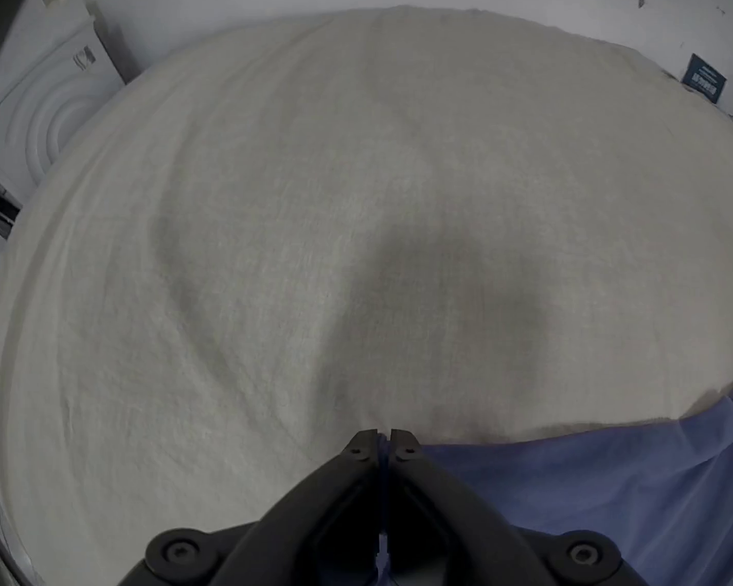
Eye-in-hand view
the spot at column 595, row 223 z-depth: 13.7 centimeters.
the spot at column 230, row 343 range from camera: 13.6 centimeters.
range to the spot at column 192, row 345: 13.8 centimeters.
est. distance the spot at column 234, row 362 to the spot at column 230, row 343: 1.0 centimeters.
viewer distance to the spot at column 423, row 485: 6.7 centimeters.
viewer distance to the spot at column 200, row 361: 13.4 centimeters.
